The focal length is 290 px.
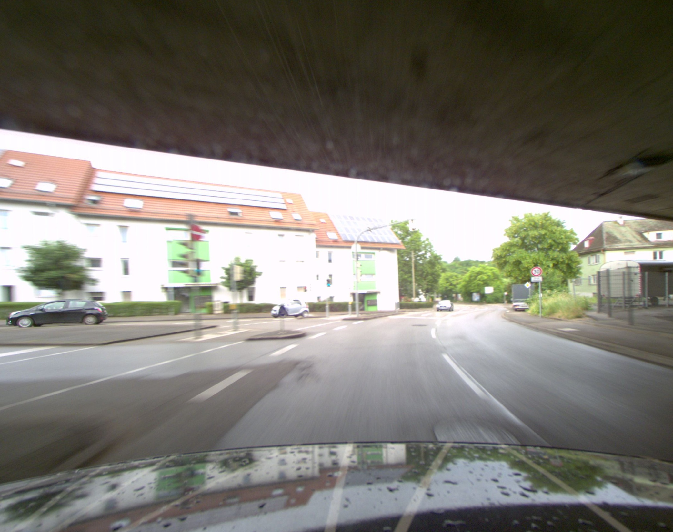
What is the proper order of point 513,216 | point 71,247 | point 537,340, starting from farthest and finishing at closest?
point 513,216, point 71,247, point 537,340

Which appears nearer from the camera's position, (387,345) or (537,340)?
(387,345)

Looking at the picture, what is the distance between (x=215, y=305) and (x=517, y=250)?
38721 millimetres

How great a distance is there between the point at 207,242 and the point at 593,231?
5333 cm

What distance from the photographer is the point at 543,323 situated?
14.3 metres

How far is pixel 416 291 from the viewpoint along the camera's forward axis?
50.6m

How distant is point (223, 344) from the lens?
9.58 metres

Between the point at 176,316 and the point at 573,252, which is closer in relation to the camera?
the point at 176,316

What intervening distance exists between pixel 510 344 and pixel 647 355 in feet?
10.3

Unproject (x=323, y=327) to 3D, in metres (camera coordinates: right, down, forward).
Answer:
(-0.65, 3.14, 14.58)

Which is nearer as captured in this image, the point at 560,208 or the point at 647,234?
the point at 560,208

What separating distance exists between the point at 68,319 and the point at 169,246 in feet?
29.6

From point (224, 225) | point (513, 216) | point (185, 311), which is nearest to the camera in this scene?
point (185, 311)

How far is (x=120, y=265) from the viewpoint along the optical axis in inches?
1007

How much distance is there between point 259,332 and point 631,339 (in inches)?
521

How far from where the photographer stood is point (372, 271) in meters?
38.9

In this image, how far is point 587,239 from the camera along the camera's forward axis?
42816mm

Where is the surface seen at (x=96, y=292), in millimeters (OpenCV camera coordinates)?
(-19302, 2279, 24688)

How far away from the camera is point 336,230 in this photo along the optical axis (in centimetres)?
3939

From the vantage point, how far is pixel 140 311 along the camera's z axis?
22672mm

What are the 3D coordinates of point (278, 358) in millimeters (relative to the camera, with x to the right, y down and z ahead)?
(-1462, 2378, 7358)

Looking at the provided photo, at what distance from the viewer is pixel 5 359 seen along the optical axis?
26.1ft

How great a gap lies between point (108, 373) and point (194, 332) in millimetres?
6518
